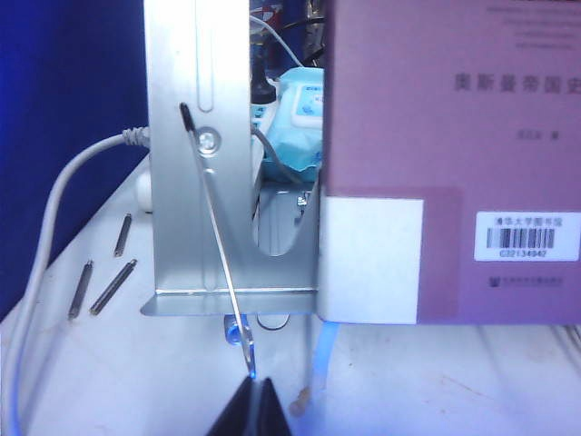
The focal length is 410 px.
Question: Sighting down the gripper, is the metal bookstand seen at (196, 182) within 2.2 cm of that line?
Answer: nope

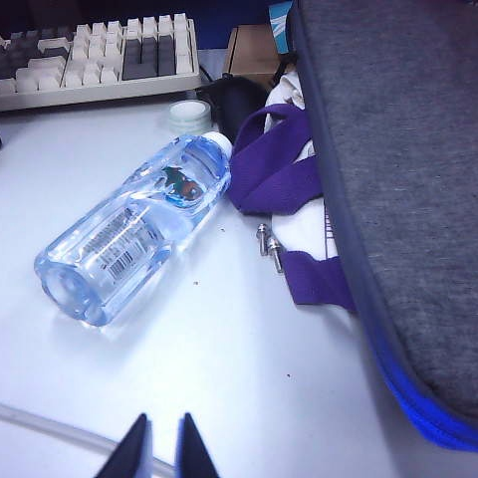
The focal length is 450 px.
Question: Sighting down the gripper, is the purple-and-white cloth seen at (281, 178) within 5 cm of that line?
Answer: nope

